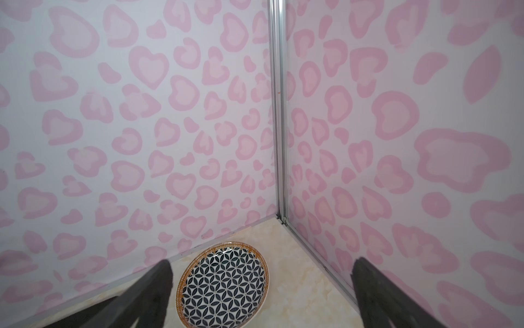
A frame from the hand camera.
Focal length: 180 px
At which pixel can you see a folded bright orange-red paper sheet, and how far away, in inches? I can't find the folded bright orange-red paper sheet in this picture.
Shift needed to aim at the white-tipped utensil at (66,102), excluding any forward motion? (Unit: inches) There isn't a white-tipped utensil in this view.
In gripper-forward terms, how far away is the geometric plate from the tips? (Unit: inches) 8.2 inches in the pointing direction.
